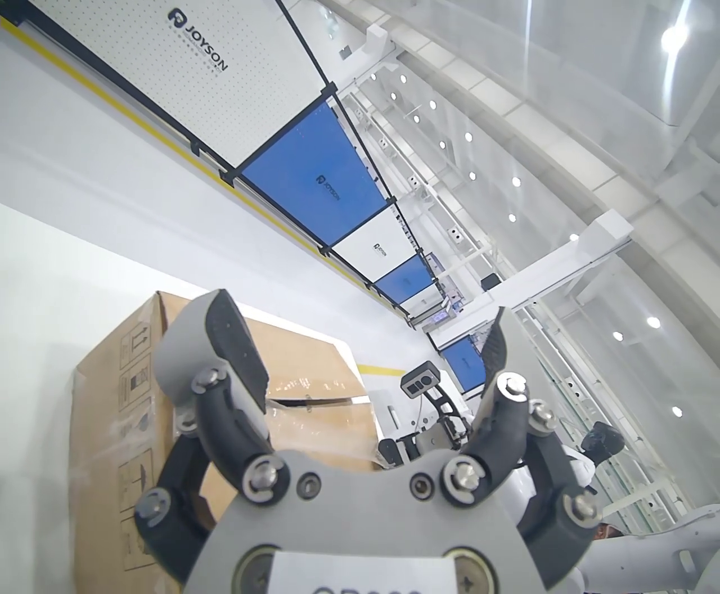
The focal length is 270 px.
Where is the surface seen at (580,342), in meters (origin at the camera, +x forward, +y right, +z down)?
(5.559, 4.627, 0.959)

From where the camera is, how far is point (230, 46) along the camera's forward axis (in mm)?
1587

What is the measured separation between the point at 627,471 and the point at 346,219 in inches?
270.90

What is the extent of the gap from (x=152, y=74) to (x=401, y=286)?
3910 millimetres

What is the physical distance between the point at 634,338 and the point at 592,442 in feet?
15.988

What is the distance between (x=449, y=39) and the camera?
5.080m

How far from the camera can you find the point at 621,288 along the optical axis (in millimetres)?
4733

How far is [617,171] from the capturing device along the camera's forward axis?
4.246 m

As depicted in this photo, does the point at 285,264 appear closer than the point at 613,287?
Yes

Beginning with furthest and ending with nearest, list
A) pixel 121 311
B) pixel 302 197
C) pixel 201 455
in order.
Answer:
pixel 302 197, pixel 121 311, pixel 201 455

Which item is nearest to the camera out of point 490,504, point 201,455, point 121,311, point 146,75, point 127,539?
point 490,504

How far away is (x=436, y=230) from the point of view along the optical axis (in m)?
6.608

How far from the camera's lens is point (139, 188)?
138.7 centimetres

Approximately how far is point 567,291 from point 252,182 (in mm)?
6639

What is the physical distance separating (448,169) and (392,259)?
4.322 metres

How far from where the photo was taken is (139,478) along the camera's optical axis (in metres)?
0.177

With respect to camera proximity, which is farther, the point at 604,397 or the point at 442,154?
the point at 442,154

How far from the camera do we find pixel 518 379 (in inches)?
3.15

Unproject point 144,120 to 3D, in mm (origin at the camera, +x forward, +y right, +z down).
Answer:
(1728, -1504, -1212)

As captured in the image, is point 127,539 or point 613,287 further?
point 613,287

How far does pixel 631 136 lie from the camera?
11.564 ft

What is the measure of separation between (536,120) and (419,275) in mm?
3658

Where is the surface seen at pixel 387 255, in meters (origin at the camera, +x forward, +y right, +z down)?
(3.907, 0.354, -0.615)
